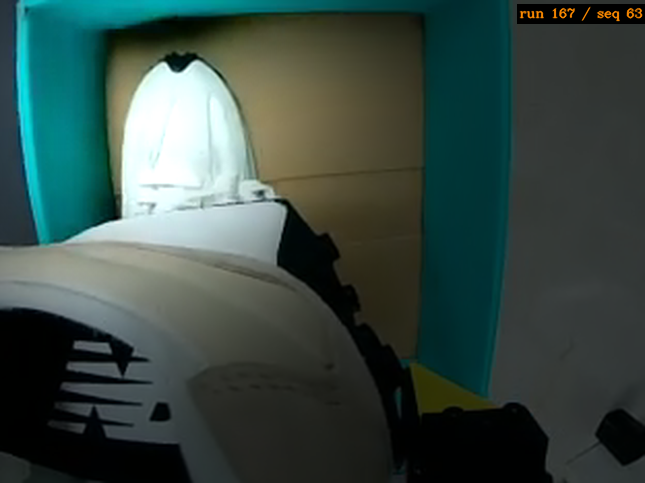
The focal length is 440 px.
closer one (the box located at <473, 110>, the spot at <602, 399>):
The box located at <473, 110>.
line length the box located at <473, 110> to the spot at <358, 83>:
115 millimetres.
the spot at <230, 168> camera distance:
304 millimetres.
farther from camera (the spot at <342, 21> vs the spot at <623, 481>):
The spot at <623, 481>.
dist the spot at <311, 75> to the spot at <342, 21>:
54 millimetres.
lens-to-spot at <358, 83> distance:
354 millimetres.
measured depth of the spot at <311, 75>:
346 millimetres.
